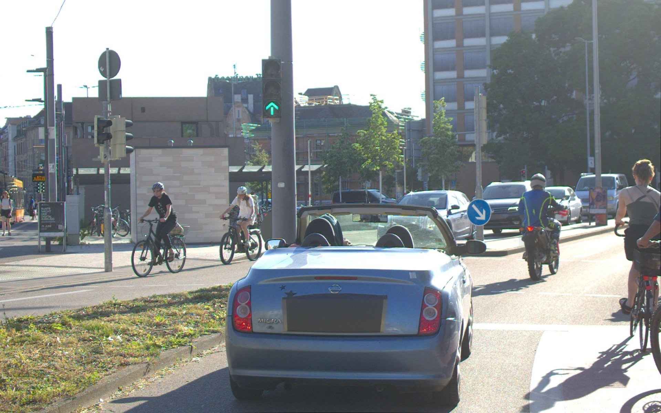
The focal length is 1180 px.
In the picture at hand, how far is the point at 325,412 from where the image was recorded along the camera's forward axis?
8170 millimetres

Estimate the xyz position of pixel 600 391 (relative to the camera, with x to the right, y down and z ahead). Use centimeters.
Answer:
(210, 145, 909)

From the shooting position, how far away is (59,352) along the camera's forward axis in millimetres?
10018

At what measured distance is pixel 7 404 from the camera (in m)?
7.76

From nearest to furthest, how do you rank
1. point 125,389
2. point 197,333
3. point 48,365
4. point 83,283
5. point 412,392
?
1. point 412,392
2. point 125,389
3. point 48,365
4. point 197,333
5. point 83,283

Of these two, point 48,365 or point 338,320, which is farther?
point 48,365

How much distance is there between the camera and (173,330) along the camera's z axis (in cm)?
1170

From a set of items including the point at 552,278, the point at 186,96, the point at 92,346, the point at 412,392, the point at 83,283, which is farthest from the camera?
the point at 186,96

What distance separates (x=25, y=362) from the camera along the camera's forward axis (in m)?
9.47

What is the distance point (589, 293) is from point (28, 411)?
439 inches

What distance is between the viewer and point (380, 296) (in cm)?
775

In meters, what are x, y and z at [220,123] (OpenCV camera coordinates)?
(-6.63, -4.79, 72.45)

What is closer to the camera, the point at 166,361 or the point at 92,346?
the point at 166,361

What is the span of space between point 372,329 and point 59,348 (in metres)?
3.66

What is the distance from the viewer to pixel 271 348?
778 centimetres

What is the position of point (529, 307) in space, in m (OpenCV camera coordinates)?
(2.59, 1.35, 15.19)

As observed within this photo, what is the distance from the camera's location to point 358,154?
2517 inches

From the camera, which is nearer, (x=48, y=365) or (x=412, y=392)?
(x=412, y=392)

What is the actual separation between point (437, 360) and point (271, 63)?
887cm

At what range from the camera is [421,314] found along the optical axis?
7.67 m

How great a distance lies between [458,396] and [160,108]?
65.1m

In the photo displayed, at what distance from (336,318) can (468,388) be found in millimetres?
1865

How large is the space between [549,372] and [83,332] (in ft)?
14.6
